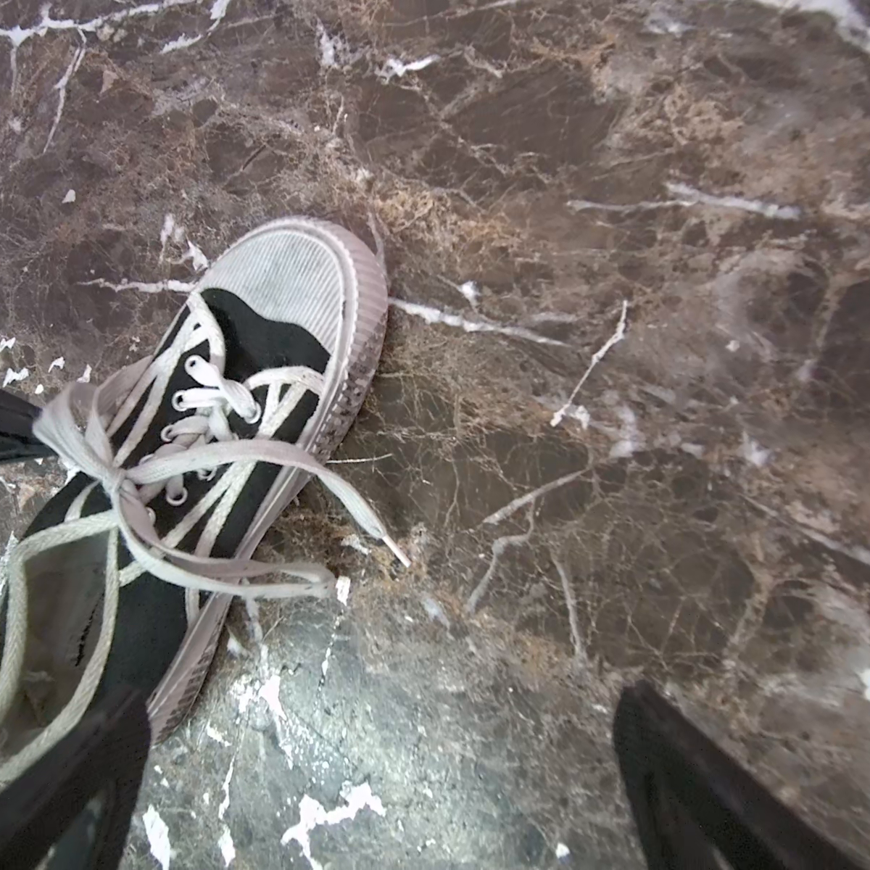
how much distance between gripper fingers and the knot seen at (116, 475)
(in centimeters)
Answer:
13.8
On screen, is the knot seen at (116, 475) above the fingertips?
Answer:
yes
